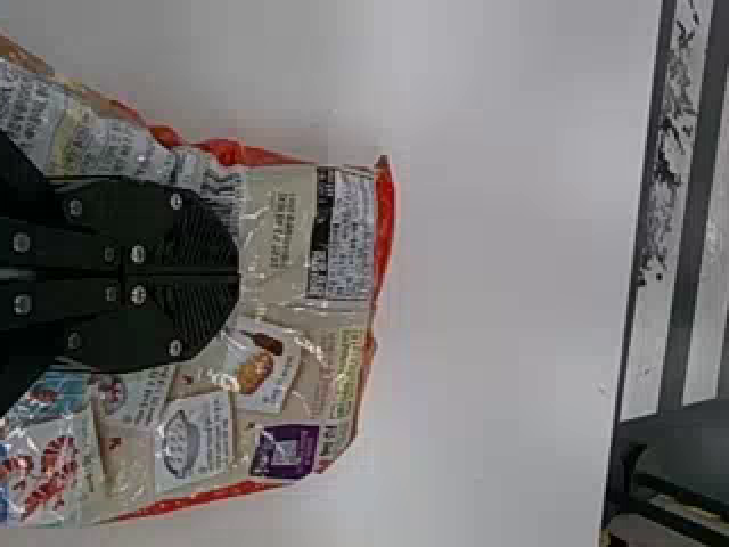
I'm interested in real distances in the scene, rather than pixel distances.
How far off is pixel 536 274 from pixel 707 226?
2.790 meters

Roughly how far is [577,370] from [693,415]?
291.9cm

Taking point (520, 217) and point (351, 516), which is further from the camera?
point (520, 217)

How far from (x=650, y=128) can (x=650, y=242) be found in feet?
1.656

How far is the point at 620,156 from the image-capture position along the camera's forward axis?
464 mm

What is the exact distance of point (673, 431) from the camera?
2559mm

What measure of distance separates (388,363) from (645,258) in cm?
224.0

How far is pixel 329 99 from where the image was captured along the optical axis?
272 mm

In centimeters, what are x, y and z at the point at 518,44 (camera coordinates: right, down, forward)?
(11.5, -17.1, 36.1)

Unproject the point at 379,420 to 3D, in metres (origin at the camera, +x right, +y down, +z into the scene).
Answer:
(0.010, 0.093, 0.314)

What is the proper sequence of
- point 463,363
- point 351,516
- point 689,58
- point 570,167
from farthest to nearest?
point 689,58, point 570,167, point 463,363, point 351,516

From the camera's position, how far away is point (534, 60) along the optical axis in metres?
0.374

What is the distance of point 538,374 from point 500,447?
71 millimetres

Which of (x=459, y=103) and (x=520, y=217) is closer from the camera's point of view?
(x=459, y=103)

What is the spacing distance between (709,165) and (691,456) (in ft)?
5.470

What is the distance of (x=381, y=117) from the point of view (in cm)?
29.3

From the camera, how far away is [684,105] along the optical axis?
2257 millimetres

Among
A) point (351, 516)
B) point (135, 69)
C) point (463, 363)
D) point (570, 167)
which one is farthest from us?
point (570, 167)

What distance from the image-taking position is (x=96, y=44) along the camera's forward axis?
8.13 inches

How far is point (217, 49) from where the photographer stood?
0.235m

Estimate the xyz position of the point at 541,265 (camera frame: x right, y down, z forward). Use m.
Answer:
(0.146, -0.007, 0.403)

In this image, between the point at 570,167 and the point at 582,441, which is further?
the point at 582,441

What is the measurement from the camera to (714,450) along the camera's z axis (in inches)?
117.96
